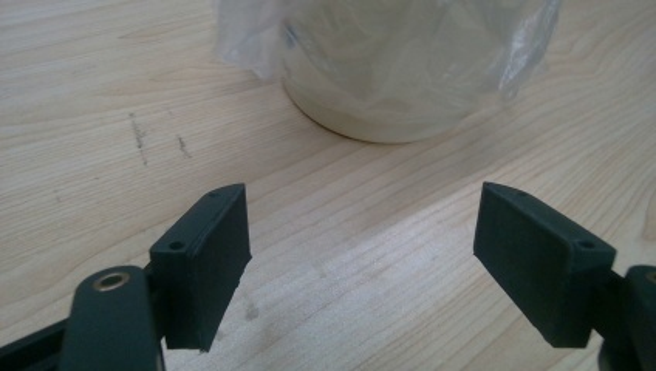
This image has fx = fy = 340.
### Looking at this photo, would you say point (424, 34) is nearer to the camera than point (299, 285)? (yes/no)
Yes.

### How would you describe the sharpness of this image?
Somewhat soft and slightly grainy.

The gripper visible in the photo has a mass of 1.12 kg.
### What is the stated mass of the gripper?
1.12 kg

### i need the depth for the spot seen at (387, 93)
Approximately 15.4 centimeters.

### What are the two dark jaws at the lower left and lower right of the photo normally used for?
Gripping and holding objects.

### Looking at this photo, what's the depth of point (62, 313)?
It's about 14.0 centimeters away.

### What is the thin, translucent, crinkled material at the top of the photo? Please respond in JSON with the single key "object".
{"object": "plastic bag"}

